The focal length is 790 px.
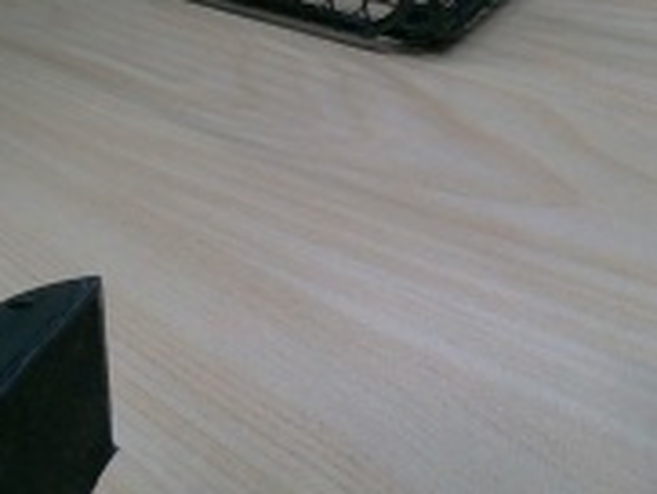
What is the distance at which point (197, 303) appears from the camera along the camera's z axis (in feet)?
0.573

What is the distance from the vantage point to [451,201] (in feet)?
0.592

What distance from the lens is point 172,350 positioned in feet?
0.547

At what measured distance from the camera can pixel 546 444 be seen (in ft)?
0.437

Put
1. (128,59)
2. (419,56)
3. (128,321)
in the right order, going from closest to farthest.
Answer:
(128,321)
(419,56)
(128,59)

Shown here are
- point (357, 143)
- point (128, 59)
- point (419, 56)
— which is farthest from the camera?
point (128, 59)

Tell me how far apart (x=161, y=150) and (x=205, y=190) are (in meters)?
0.025

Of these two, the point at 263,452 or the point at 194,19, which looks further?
the point at 194,19

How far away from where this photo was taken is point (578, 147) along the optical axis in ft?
0.605

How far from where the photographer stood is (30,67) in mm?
271

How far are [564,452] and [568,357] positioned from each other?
0.020 meters

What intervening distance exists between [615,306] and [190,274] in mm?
92

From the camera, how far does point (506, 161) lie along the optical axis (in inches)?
7.32

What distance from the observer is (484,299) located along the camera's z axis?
15.8 cm

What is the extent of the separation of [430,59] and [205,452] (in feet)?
0.424

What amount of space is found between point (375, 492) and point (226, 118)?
0.409ft

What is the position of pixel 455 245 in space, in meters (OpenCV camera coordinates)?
(0.027, 0.000, 0.170)

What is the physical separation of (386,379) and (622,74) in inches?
4.19

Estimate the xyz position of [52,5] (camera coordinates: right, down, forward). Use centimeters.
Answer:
(-10.5, -9.2, 30.2)

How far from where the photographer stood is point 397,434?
14.1cm

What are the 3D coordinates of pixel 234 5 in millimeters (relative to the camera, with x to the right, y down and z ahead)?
(-32, -82, 271)

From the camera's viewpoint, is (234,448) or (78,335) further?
(234,448)

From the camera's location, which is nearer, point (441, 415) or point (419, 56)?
point (441, 415)
